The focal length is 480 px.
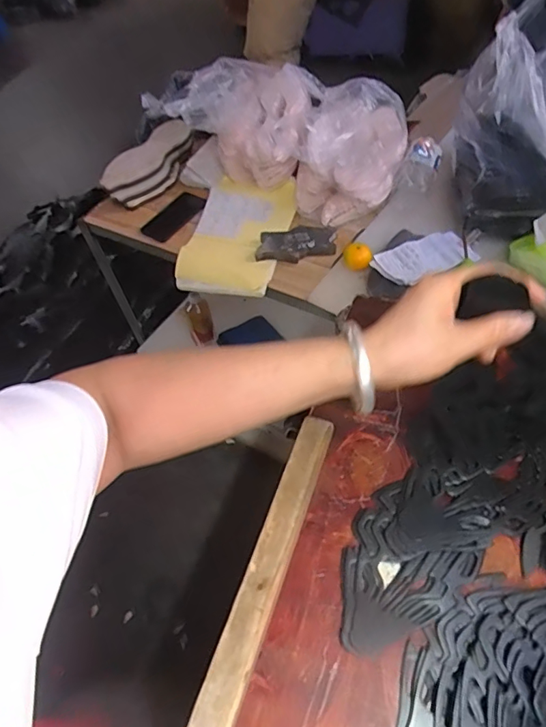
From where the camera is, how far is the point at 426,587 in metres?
0.432

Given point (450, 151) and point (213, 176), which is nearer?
point (450, 151)

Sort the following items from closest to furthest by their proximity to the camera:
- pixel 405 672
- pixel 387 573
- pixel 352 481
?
pixel 405 672 → pixel 387 573 → pixel 352 481

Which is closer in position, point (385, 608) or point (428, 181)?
point (385, 608)

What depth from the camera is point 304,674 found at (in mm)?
405

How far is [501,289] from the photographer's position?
0.322m

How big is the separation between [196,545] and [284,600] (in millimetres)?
938

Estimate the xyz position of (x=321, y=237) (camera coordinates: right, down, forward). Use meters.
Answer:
(0.101, -0.261, 0.990)

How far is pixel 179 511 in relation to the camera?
1.338 metres

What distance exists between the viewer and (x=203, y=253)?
1.011m

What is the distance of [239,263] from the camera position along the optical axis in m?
1.001

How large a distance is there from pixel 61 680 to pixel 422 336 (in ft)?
4.115

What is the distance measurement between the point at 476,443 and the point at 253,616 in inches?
10.85

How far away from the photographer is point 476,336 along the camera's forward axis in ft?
1.060

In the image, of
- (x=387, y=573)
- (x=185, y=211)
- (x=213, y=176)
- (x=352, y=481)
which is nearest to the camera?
(x=387, y=573)

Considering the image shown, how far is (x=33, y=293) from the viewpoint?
1.511 meters

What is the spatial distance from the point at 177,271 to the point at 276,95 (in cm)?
46.7

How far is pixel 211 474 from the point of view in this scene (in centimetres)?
136.5

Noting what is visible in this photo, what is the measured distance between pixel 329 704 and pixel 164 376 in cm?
30.2

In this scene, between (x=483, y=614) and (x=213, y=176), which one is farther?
(x=213, y=176)

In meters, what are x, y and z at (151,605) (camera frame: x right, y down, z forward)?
(-0.313, 0.626, 1.236)

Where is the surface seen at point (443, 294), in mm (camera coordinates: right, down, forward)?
(117, -48, 329)

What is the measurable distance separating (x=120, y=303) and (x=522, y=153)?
1.113 metres
